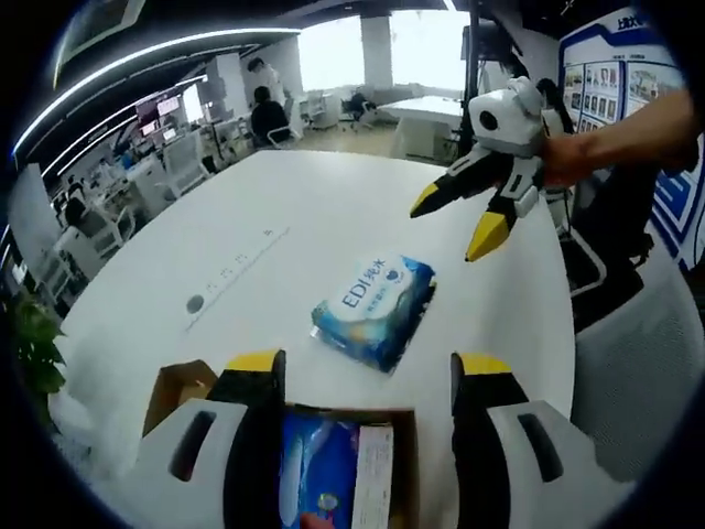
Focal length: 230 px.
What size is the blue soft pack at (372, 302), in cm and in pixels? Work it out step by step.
Physical span ≈ 13.3 cm
Edges: (346, 353), (397, 256)
Span in the image = √((397 − 346)² + (353 − 256)²) = 110 px
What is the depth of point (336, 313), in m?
0.247
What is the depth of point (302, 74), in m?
4.212
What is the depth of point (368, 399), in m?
0.227
